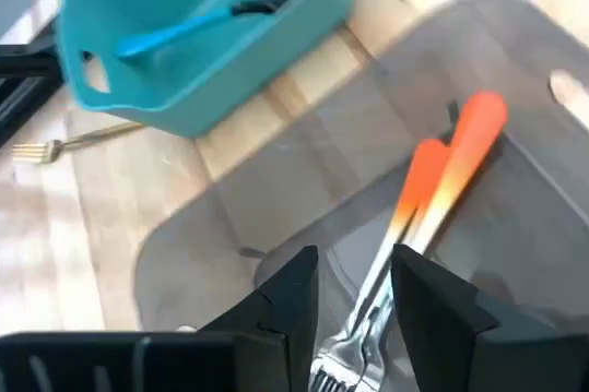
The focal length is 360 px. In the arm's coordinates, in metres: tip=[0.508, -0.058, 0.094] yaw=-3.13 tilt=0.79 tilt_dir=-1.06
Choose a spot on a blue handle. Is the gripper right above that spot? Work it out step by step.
Blue handle: at (139, 43)
Spot straight below the gripper: (422, 279)
Offset right in the image: about -0.201 m
Offset up in the image: about 0.189 m
Image right, in the arm's axes = (cos(yaw), sin(yaw)) = (cos(-3.13), sin(-3.13)) = (-1.000, -0.012)
Image up, in the arm's axes = (-sin(yaw), cos(yaw)) = (0.012, -1.000)
Move = offset right * image right + offset up * image up = -0.201 * (-1.000, -0.012) + 0.189 * (0.012, -1.000) = (0.203, -0.187) m
Goal = tip + move = (0.508, -0.058) + (0.203, -0.187) = (0.711, -0.245) m
Distance to move = sqrt(0.203^2 + (-0.187)^2) = 0.276 m
Lined up (within 0.02 m)? 0.276 >= 0.02, so no
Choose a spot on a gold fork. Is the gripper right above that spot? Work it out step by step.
Gold fork: at (39, 153)
Spot straight below the gripper: (422, 279)
Offset right in the image: about -0.389 m
Offset up in the image: about 0.143 m
Image right, in the arm's axes = (cos(yaw), sin(yaw)) = (cos(-3.13), sin(-3.13)) = (-1.000, -0.012)
Image up, in the arm's axes = (-sin(yaw), cos(yaw)) = (0.012, -1.000)
Move = offset right * image right + offset up * image up = -0.389 * (-1.000, -0.012) + 0.143 * (0.012, -1.000) = (0.391, -0.138) m
Goal = tip + move = (0.508, -0.058) + (0.391, -0.138) = (0.899, -0.196) m
Distance to move = sqrt(0.391^2 + (-0.138)^2) = 0.415 m
Lined up (within 0.02 m)? 0.415 >= 0.02, so no
